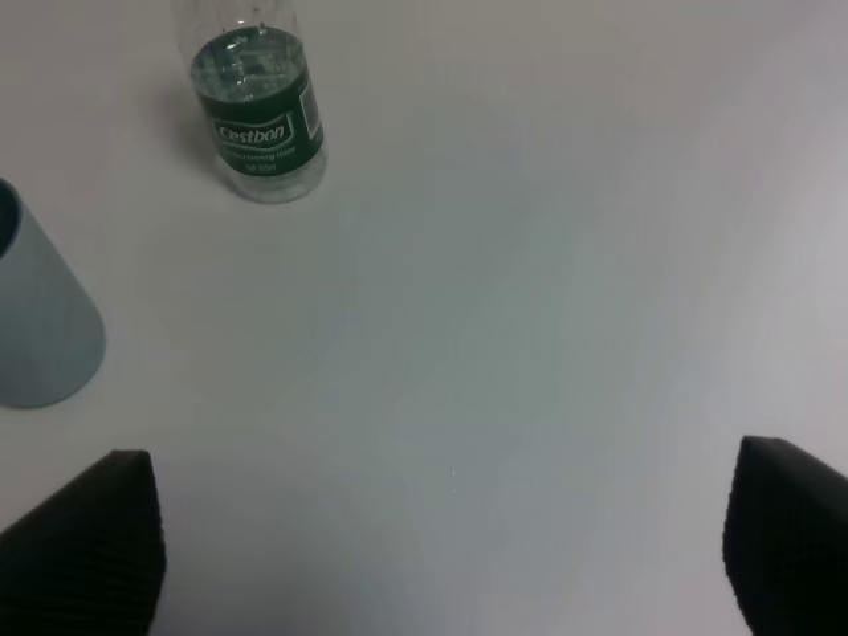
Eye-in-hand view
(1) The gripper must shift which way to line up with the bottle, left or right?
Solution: left
